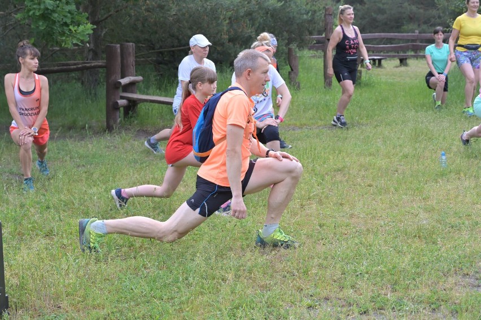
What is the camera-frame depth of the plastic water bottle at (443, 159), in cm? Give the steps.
Edges: (443, 151), (443, 167)
Physical span across the view: about 20.5 cm
Apparent span = 167 - 151 = 16 px
Focal length: about 620 px
Distance from the camera = focal length * physical span / apparent span = 620 * 20.5 / 16 = 794.4 cm
